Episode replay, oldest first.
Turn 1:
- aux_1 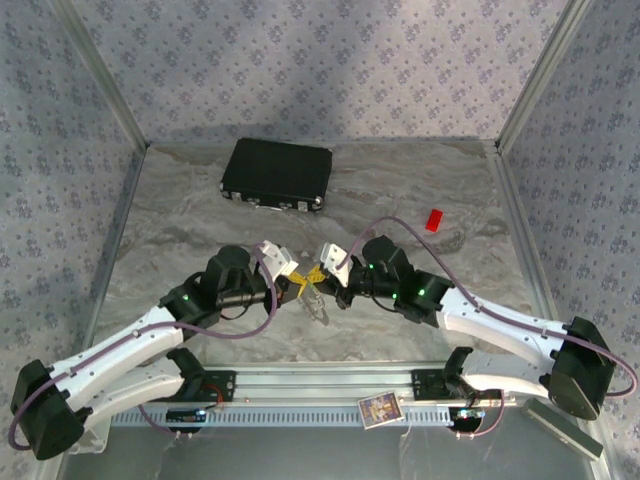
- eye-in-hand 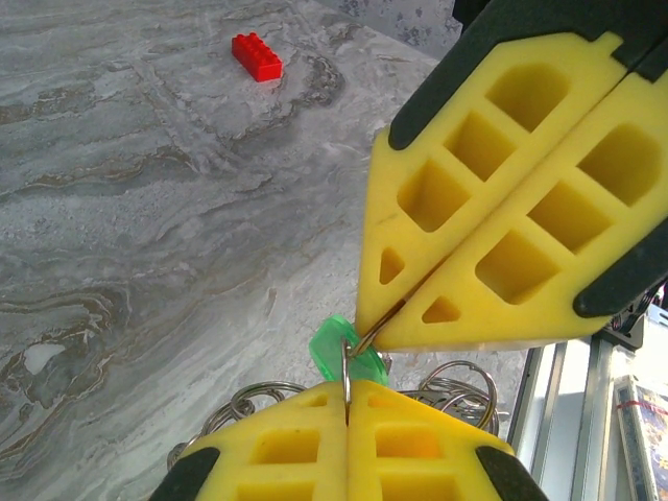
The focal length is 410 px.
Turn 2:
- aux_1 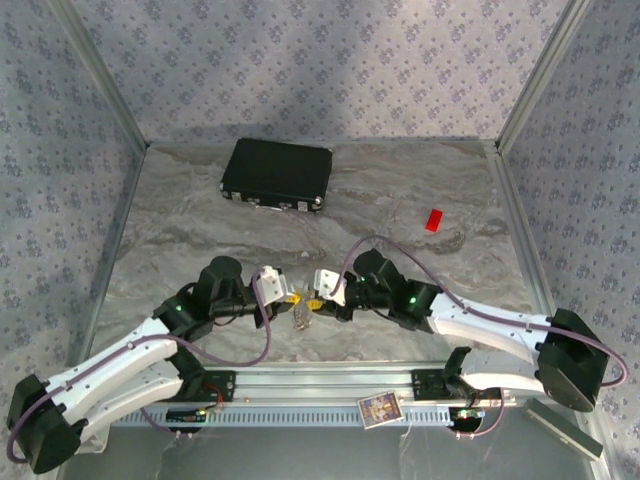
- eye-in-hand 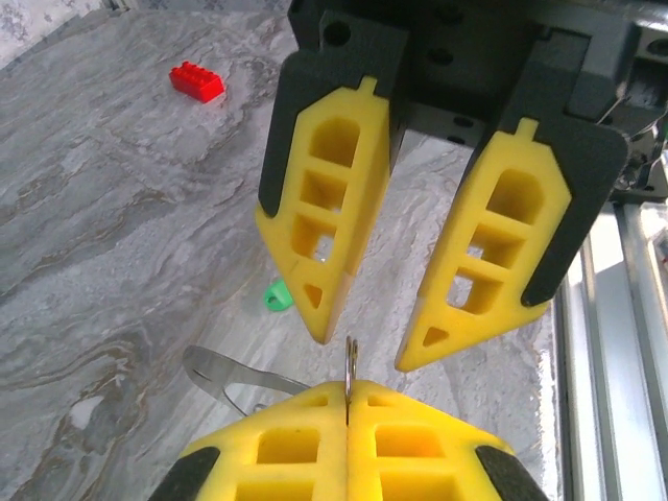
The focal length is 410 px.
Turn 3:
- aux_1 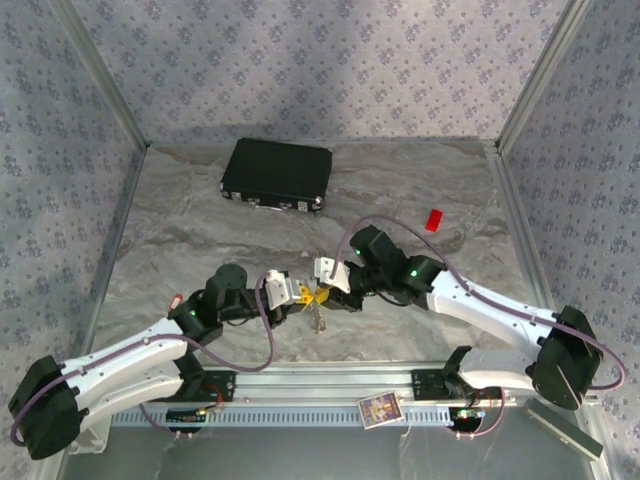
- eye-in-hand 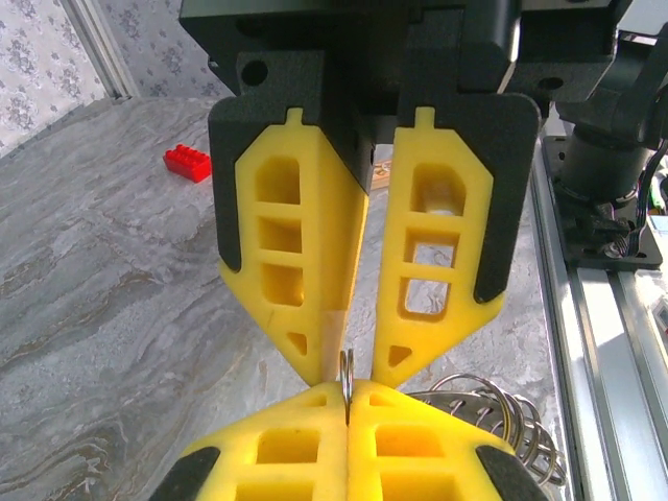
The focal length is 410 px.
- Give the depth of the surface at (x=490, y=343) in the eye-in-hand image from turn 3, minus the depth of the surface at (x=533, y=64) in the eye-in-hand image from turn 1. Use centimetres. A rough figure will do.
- 22 cm
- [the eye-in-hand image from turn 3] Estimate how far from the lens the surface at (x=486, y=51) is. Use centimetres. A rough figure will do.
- 7 cm
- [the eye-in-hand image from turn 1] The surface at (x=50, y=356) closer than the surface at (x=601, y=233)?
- no
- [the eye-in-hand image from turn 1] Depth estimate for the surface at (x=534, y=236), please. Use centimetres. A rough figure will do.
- 7 cm
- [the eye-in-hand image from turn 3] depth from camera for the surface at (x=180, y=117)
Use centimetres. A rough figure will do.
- 63 cm
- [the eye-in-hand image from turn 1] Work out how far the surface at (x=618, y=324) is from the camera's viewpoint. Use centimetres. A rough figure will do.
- 36 cm
